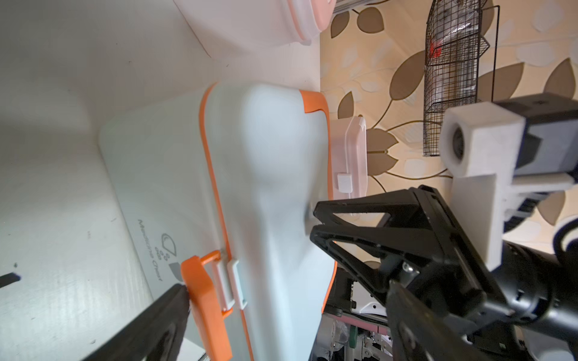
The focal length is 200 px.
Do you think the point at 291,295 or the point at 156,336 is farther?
the point at 291,295

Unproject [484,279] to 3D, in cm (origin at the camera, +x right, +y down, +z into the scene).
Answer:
(11.5, 5.5, 11.7)

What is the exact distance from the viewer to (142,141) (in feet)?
0.442

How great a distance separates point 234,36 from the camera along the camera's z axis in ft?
0.745

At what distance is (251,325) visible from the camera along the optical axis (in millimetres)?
134

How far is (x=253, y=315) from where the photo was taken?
131 mm

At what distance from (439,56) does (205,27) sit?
0.555 m

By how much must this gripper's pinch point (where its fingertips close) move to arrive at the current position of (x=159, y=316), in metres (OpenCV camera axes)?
(-0.048, -0.003, -0.021)

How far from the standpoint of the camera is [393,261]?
152 millimetres

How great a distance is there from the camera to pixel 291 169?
14.2 cm

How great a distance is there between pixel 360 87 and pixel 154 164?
2.330 ft

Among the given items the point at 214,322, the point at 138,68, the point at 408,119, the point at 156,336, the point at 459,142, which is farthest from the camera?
the point at 408,119

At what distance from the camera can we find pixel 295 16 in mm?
188

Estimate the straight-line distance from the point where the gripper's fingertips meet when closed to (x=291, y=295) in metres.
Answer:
0.060

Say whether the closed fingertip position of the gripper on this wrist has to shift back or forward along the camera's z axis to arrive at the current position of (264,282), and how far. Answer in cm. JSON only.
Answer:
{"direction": "forward", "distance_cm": 3.1}

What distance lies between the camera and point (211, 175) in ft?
0.373

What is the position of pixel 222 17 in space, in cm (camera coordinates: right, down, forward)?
(-6.9, -15.9, 21.1)

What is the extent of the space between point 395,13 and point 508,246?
2.402 ft

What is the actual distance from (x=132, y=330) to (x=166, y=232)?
9.3cm

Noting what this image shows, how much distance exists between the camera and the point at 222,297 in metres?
0.127

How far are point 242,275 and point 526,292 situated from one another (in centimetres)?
19.1

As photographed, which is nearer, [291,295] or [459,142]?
[459,142]

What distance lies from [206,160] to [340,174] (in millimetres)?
394

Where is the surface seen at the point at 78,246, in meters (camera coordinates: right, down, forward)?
(-0.160, 0.048, 0.153)

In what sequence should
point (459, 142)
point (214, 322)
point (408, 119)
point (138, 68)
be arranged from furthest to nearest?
point (408, 119) → point (138, 68) → point (459, 142) → point (214, 322)

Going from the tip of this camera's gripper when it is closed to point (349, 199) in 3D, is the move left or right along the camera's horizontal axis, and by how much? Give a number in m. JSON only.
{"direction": "right", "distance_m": 0.055}

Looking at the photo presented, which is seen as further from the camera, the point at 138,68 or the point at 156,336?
the point at 138,68
